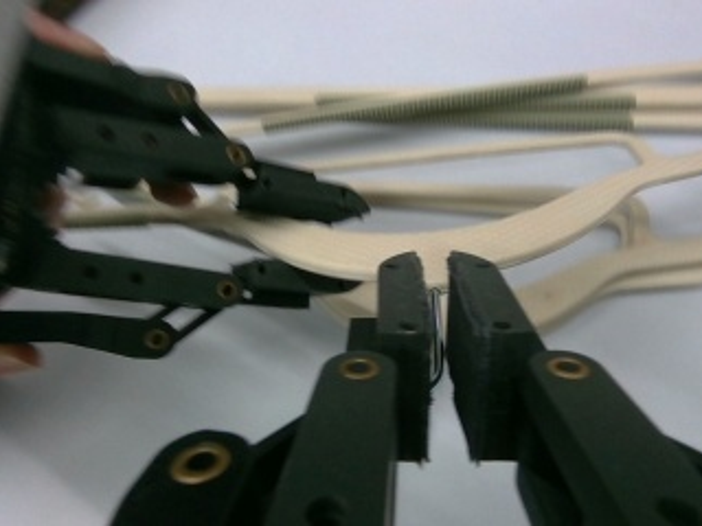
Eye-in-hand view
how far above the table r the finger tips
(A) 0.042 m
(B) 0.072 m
B

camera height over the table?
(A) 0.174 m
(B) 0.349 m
A

